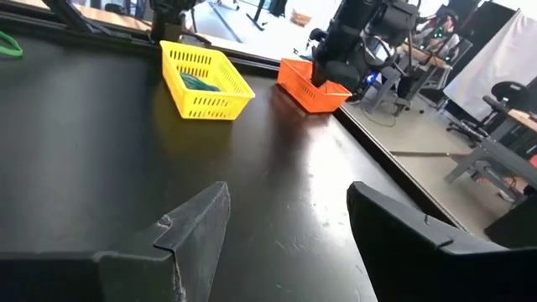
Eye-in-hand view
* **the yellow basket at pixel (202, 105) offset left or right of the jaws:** 10.7 centimetres to the left
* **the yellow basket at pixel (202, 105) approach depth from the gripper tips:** 30.0 centimetres
